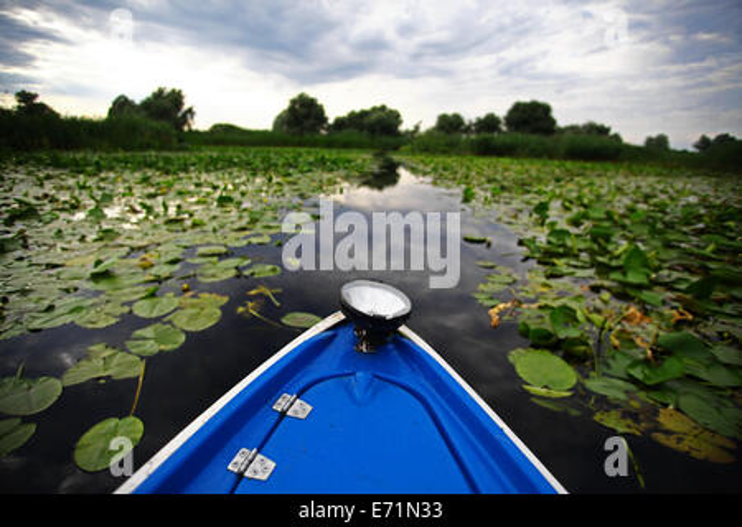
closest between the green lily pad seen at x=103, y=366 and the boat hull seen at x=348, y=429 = boat hull
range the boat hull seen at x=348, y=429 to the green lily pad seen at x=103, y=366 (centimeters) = 90.4
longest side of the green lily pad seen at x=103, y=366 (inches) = 10.1
